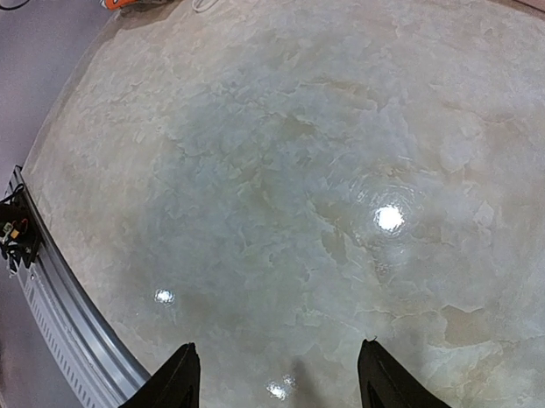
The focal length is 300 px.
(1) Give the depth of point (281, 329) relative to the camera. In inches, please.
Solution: 8.3 in.
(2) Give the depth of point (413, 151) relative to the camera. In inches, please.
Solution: 8.1 in.
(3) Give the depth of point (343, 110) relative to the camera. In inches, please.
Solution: 9.3 in.
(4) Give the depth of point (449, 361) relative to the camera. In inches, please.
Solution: 6.2 in.
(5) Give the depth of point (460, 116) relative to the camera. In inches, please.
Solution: 7.7 in.
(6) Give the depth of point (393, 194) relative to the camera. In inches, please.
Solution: 8.0 in.
